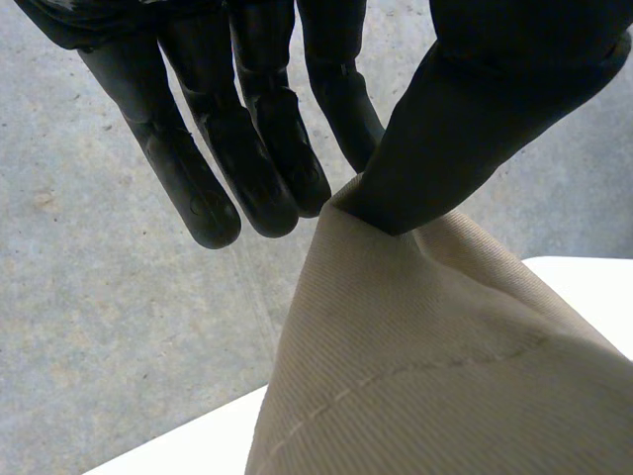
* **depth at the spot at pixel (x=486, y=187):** 88 centimetres
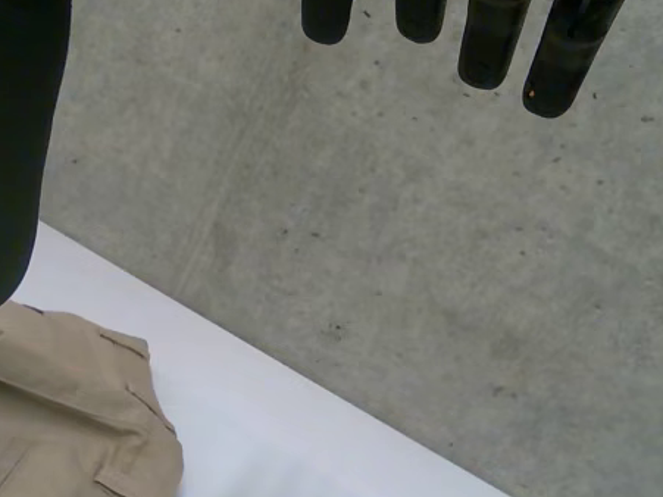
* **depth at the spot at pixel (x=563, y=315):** 66 centimetres
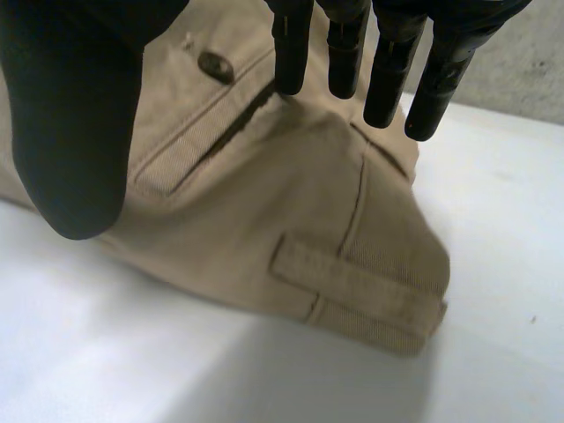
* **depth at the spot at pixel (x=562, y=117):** 51 centimetres
